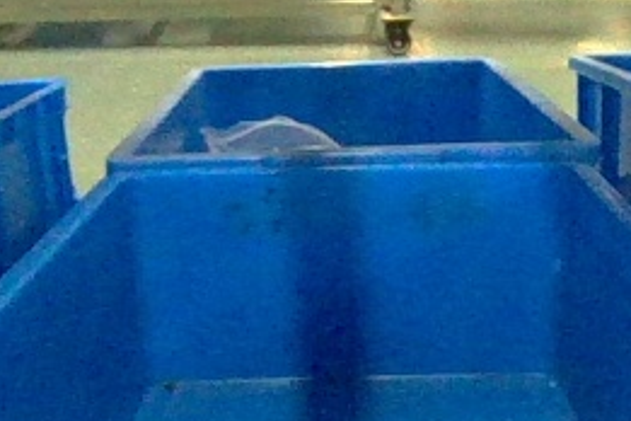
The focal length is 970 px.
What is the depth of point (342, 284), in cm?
69.6
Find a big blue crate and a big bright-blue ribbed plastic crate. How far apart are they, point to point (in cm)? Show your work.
Big blue crate: at (487, 368), depth ≈ 71.4 cm
Big bright-blue ribbed plastic crate: at (390, 112), depth ≈ 111.1 cm
Gap across the image ≈ 26.5 cm
Depth gap = 111.1 − 71.4 = 39.7 cm
Total distance = √(gap across the image² + depth gap²) = √(26.5² + 39.7²) = 47.7 cm
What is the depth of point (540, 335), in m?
0.704
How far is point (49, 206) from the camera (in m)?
1.043
